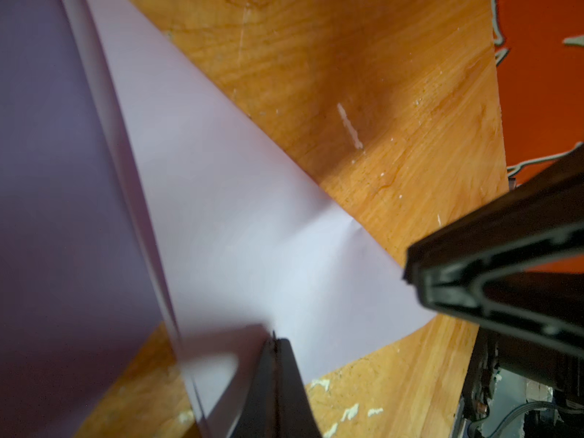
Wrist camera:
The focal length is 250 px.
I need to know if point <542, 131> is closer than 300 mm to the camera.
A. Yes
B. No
B
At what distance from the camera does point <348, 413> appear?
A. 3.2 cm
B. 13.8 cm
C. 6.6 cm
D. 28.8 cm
B
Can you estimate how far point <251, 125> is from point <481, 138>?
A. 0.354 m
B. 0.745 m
A
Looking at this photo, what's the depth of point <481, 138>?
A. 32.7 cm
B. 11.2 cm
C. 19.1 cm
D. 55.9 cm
A
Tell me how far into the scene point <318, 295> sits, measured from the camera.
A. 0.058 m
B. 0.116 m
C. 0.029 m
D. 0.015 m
B
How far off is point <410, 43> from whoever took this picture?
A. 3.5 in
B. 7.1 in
B
